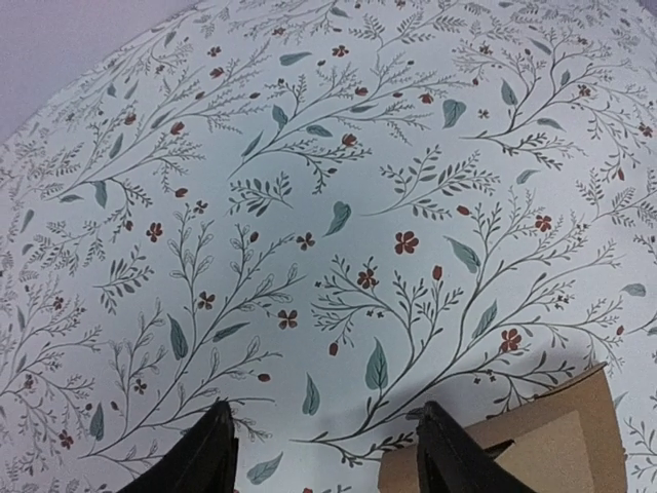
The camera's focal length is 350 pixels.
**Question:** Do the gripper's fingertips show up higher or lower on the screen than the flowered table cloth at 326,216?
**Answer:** Lower.

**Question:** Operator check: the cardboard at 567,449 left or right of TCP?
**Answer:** Right.

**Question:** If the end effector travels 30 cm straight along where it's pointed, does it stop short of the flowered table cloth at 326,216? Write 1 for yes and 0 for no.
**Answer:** 0

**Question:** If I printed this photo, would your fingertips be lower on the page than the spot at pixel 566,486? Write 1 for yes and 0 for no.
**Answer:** 0.

